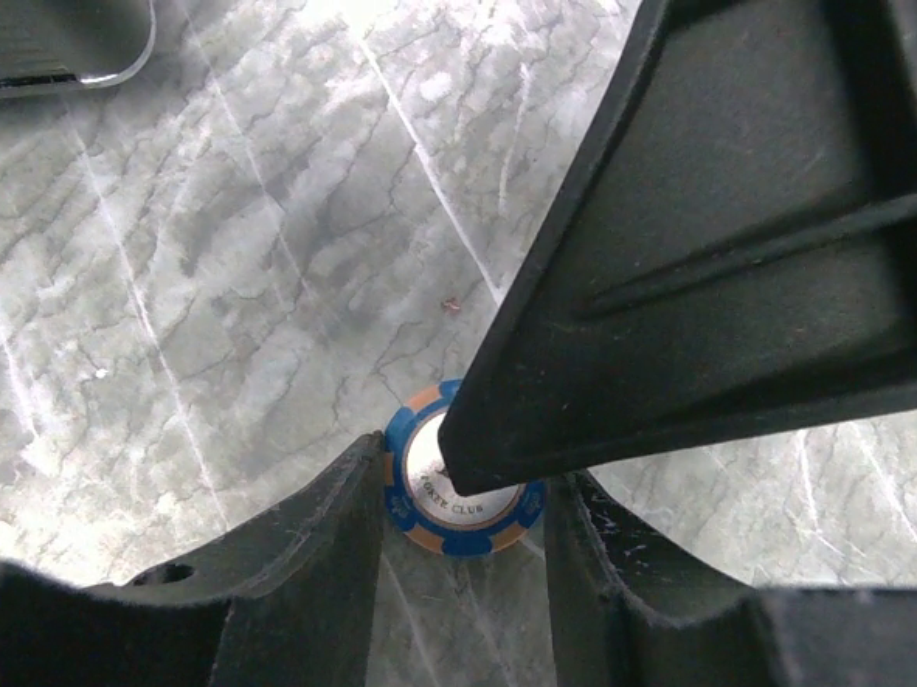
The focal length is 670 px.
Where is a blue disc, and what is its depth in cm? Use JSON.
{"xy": [458, 526], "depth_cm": 14.7}
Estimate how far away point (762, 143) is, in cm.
8.8
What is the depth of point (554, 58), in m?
0.188
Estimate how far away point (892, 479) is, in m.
0.179
